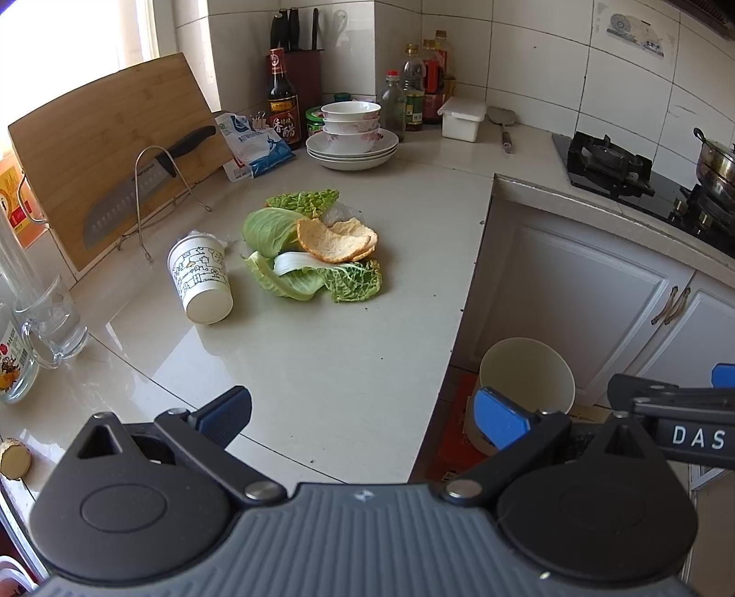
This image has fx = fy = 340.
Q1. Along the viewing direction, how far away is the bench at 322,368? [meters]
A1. 0.317

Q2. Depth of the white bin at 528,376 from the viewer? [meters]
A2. 0.846

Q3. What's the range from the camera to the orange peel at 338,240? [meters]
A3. 0.417

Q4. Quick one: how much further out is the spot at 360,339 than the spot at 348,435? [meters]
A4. 0.071

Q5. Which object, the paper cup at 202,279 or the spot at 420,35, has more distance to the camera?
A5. spot at 420,35

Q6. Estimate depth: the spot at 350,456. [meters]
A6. 0.257

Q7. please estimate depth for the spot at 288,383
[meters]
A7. 0.304

